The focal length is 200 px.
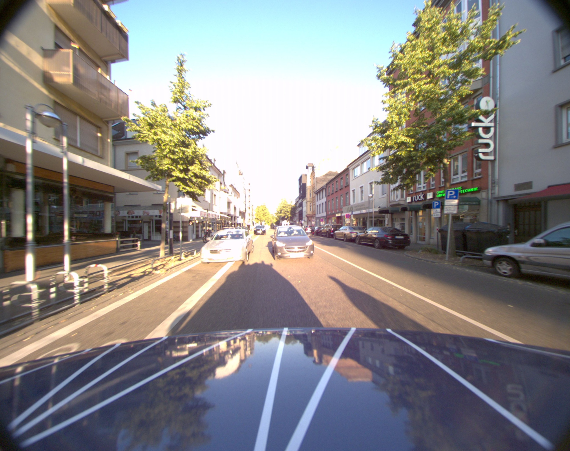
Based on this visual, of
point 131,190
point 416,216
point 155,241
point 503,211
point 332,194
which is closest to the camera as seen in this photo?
point 503,211

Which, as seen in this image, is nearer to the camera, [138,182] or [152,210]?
[138,182]

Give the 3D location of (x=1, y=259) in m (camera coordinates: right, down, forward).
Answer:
(-8.95, 1.00, 6.30)

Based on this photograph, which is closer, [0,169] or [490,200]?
[0,169]

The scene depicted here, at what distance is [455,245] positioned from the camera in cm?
864

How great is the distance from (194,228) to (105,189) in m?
13.3

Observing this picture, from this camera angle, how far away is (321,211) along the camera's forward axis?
148 feet

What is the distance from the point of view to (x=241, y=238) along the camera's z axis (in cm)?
1089

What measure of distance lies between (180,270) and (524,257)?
10.7 m

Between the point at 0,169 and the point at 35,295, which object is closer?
the point at 35,295

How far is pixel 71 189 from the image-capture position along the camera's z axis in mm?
8731

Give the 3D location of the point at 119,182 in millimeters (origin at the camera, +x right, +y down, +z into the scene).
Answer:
(-7766, -2116, 9317)

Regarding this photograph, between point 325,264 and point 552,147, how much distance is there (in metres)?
10.4

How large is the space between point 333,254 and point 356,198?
713 inches

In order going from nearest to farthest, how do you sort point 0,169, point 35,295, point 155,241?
point 35,295, point 0,169, point 155,241

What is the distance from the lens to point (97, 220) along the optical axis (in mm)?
21517

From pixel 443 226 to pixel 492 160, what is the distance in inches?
186

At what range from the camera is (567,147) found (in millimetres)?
7677

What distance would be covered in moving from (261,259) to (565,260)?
9.19 m

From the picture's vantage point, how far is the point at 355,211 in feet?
78.5

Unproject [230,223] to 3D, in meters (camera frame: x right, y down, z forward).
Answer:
(-12.17, -0.97, 43.45)

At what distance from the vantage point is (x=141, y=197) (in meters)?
20.5

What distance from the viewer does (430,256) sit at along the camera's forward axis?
10.0 m
